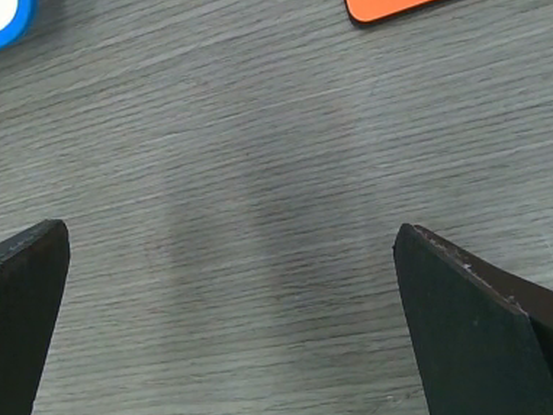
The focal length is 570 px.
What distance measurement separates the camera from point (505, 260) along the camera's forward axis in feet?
0.599

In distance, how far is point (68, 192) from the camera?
0.224 meters

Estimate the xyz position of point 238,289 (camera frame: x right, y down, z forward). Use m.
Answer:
(-0.014, 0.029, 0.203)

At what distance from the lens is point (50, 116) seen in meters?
0.229

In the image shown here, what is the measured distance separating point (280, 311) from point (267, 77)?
0.084 meters

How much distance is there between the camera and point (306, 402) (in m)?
0.194

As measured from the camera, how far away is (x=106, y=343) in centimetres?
21.4

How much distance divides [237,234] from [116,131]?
6.5 centimetres

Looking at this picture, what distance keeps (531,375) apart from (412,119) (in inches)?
4.83

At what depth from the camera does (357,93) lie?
19.8 cm

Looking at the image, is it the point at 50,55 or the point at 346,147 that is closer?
the point at 346,147

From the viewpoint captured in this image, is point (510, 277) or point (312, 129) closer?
point (510, 277)

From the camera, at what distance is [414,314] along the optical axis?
0.138m

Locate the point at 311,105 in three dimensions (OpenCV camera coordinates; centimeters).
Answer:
(1.2, -3.7, 20.2)

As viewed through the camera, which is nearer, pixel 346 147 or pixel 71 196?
pixel 346 147

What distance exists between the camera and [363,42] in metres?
0.199

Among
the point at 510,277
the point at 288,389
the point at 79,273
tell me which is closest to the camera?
the point at 510,277

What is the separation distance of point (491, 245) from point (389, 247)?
3.1 centimetres

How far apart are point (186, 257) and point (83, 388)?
6.4 centimetres

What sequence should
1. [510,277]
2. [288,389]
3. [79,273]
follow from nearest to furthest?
[510,277], [288,389], [79,273]

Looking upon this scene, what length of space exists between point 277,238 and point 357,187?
3.3 cm

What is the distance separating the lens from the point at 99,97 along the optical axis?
224 mm

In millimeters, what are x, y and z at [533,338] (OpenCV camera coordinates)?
(36, 18, 82)
